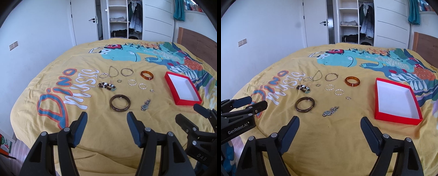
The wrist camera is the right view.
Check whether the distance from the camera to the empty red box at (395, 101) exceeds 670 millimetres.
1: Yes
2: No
2
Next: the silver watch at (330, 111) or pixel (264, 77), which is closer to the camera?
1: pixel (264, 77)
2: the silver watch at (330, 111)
2
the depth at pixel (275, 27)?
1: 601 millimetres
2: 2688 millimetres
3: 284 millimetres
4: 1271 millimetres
4
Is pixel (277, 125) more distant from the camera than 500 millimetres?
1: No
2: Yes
1
